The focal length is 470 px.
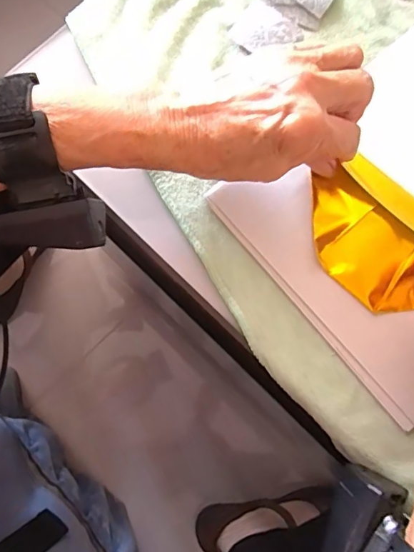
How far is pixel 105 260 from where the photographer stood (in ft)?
3.398

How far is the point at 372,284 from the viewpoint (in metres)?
0.309

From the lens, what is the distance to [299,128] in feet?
0.768

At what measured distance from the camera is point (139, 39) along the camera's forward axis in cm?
32.3

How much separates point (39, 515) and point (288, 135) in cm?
42.5

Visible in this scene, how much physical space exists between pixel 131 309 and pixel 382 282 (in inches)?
34.68

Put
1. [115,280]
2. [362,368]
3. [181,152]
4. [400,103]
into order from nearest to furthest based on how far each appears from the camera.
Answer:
1. [181,152]
2. [362,368]
3. [400,103]
4. [115,280]

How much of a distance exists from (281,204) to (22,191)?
0.535 ft

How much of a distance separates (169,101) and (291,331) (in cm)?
15.8

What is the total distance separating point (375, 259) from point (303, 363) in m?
0.082

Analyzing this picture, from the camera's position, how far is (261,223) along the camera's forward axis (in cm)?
30.9

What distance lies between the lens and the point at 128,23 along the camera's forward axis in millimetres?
325

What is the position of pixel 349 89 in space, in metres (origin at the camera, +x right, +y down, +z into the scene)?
(0.076, -0.101, 0.257)

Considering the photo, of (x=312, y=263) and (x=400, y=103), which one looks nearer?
(x=312, y=263)

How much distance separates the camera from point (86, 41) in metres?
0.319

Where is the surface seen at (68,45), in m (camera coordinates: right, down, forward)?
(-0.101, -0.168, 0.325)

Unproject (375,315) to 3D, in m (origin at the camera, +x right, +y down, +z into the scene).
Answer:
(0.104, 0.024, 0.304)

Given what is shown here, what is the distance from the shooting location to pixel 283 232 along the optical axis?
309mm

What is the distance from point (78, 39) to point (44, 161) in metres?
0.137

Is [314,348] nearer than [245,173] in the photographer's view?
No

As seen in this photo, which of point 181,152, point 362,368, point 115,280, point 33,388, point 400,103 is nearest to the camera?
point 181,152

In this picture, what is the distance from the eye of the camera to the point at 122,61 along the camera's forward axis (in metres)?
0.318
